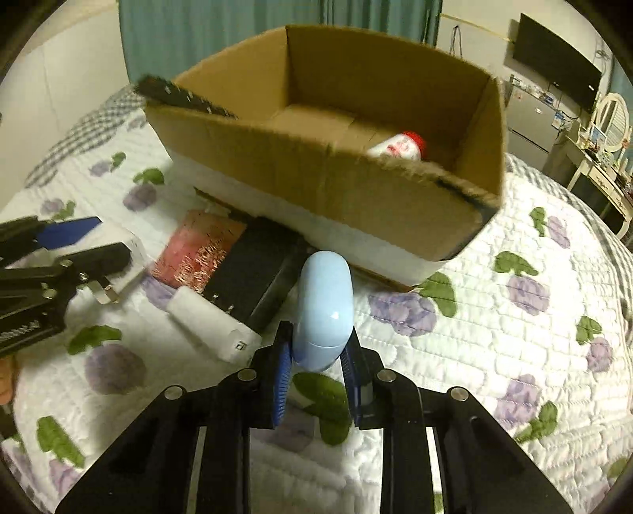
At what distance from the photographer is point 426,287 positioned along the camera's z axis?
16.1cm

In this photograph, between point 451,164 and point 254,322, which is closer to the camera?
point 254,322

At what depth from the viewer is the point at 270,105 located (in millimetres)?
235

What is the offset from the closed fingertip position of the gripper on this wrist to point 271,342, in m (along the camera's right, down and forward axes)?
(-0.028, 0.011, 0.014)

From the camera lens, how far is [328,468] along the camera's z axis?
9.6 cm

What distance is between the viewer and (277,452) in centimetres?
10.1

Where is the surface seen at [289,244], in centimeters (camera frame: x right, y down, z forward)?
(-1.6, -1.3, 14.8)

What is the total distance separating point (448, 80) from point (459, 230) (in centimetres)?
18.5

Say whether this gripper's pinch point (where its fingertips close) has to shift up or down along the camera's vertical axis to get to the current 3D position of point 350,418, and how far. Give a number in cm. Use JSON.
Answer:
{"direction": "down", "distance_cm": 4.7}

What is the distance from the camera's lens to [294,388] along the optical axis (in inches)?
4.94

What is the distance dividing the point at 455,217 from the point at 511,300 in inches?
5.12

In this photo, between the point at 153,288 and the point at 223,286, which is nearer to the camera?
the point at 223,286

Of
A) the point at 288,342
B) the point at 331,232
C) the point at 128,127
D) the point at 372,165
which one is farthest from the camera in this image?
the point at 128,127

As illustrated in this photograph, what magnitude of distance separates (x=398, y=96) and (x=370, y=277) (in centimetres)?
19.0

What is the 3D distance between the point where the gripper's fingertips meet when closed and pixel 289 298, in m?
0.037

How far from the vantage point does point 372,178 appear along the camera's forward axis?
8.1cm

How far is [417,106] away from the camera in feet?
0.640

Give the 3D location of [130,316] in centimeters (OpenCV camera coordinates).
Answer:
(-14.3, 4.0, 14.5)

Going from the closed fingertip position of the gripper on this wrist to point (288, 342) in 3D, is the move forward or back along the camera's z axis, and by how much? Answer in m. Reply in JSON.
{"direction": "back", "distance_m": 0.029}

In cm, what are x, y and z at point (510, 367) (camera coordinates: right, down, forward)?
(13.4, 7.1, 11.7)

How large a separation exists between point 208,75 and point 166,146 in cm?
7.6

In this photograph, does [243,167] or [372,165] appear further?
[243,167]

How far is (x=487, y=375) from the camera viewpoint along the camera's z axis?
0.386 ft

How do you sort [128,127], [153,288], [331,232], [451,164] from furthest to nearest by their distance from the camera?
[128,127]
[451,164]
[153,288]
[331,232]

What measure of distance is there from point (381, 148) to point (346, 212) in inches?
4.10

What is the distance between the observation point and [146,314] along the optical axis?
14.9 centimetres

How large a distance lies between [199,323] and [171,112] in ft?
0.405
